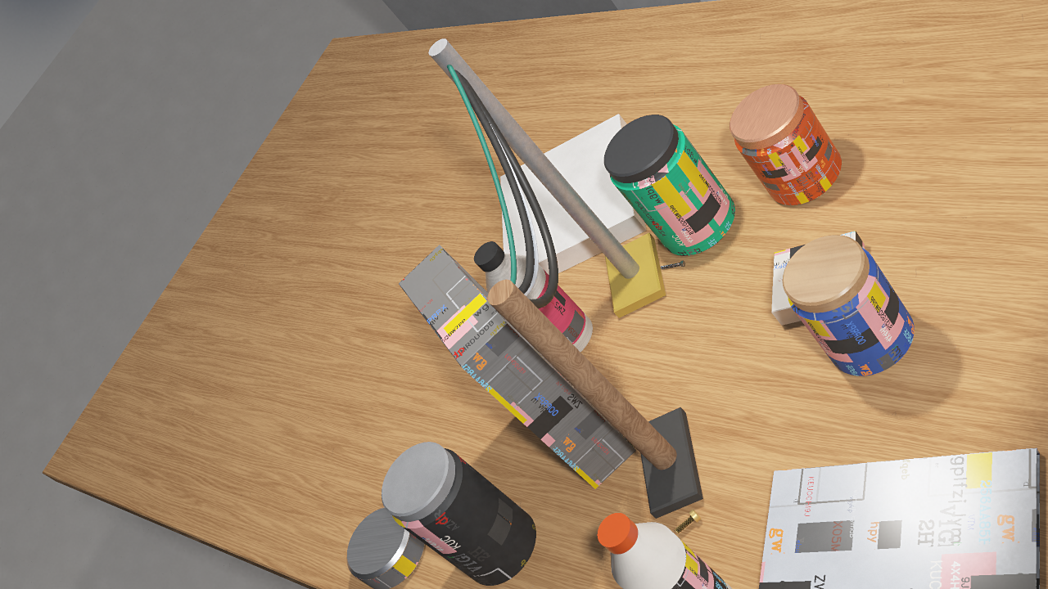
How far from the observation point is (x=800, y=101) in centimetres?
125.8

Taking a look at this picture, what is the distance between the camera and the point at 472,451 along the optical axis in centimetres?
138.5

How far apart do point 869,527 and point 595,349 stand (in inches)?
15.99

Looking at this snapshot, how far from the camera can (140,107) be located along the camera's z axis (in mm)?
4519

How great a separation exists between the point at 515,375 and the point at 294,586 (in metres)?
1.577

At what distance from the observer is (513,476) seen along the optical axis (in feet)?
4.353

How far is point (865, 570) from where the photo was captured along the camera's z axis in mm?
1025

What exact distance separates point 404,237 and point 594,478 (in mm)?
577

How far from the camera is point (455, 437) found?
1.414 m

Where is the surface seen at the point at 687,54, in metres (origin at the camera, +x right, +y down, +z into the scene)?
(0.205, -0.302, 1.586)

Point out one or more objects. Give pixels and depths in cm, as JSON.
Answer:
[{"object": "bottle", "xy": [653, 557], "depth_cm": 100.6}, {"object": "can", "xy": [382, 551], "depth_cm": 132.1}]

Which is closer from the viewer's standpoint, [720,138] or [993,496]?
[993,496]

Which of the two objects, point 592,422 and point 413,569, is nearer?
point 592,422

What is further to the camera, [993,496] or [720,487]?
[720,487]

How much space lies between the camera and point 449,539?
1182 mm

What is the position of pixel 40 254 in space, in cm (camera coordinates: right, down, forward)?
(-163.2, -13.7, 426.3)

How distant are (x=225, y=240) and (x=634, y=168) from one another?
918 millimetres

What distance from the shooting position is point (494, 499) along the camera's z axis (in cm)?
120.8
